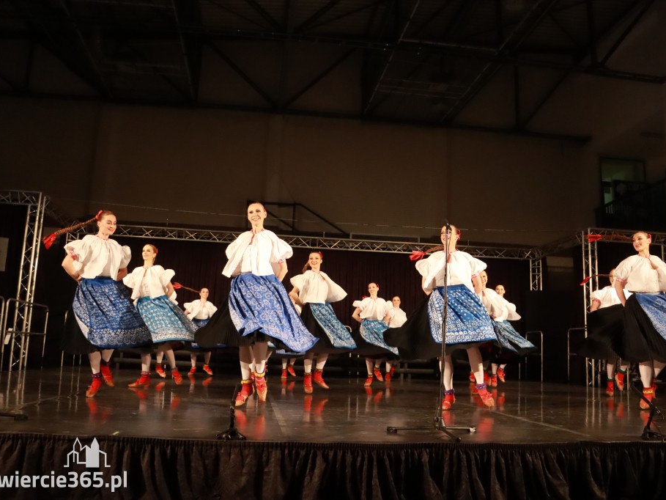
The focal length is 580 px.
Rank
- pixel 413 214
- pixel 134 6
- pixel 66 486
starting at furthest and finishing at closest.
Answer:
pixel 413 214 → pixel 134 6 → pixel 66 486

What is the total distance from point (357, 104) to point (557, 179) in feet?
15.8

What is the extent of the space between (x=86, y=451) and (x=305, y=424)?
4.19ft

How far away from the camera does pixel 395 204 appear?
12.8 metres

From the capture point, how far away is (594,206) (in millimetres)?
12739

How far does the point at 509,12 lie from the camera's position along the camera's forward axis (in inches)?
421

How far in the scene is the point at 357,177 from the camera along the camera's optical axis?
1284 cm

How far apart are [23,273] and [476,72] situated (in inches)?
345

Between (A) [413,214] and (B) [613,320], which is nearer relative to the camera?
(B) [613,320]

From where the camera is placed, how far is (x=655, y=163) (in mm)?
12756

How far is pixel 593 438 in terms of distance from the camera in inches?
130

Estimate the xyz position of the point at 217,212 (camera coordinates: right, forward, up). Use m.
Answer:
(-2.45, 12.39, 0.80)

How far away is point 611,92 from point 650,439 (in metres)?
10.7

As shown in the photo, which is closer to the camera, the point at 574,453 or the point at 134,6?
the point at 574,453

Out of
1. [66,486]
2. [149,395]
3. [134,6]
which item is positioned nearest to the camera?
[66,486]

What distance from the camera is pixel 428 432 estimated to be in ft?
11.1

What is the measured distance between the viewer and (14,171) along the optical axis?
1180cm

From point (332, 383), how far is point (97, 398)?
388cm

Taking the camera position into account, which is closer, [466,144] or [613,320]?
[613,320]

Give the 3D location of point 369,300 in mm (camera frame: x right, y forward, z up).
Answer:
(528, 8376, -722)

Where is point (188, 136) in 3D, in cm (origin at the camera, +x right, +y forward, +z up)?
(-308, 1249, 242)

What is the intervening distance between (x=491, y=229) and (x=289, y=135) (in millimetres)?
4904

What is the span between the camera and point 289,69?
1281 cm
